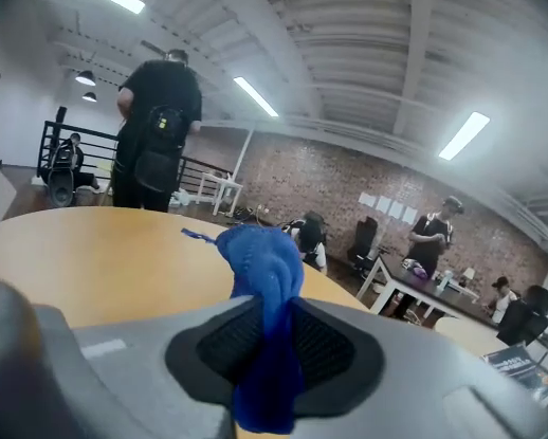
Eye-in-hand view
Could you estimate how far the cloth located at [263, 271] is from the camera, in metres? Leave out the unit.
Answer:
0.10
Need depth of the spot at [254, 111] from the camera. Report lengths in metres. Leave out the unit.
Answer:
3.62
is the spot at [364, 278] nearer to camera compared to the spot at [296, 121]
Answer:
Yes
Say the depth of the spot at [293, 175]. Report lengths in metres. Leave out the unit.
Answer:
3.47
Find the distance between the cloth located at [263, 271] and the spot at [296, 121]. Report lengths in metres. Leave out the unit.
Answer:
3.67
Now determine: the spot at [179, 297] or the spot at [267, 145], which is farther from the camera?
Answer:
spot at [267, 145]
